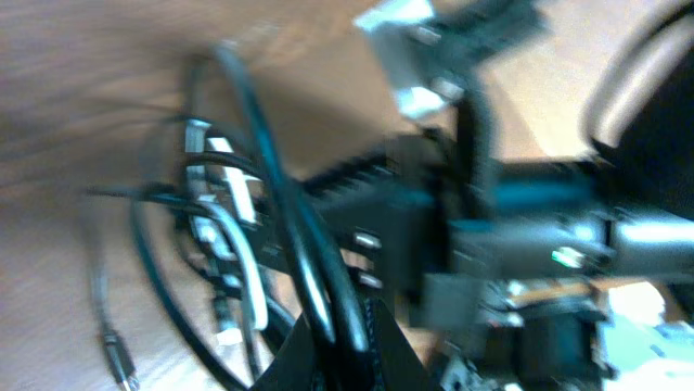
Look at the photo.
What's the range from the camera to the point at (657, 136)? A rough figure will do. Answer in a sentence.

The depth is 11 cm.

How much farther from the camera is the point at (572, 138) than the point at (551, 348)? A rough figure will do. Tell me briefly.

Roughly 44 cm farther from the camera.

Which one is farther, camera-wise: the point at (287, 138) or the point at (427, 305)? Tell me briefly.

The point at (287, 138), I'd say.

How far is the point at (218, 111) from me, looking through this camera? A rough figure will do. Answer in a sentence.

The depth is 35 cm.

